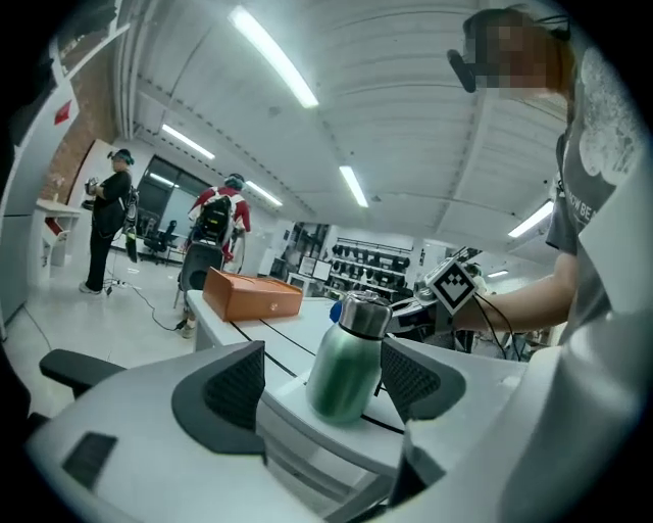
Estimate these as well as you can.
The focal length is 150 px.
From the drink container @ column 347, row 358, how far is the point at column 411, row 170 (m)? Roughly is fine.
2.9 m.

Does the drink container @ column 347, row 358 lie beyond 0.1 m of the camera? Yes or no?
Yes.

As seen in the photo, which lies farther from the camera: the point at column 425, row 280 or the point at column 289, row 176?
The point at column 289, row 176.

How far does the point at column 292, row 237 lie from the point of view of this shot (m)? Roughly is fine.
5.1 m.

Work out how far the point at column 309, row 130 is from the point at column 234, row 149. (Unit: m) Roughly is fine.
1.8 m.

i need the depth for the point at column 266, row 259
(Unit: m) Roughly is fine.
5.2 m.

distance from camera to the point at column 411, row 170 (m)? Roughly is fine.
2.1 m.

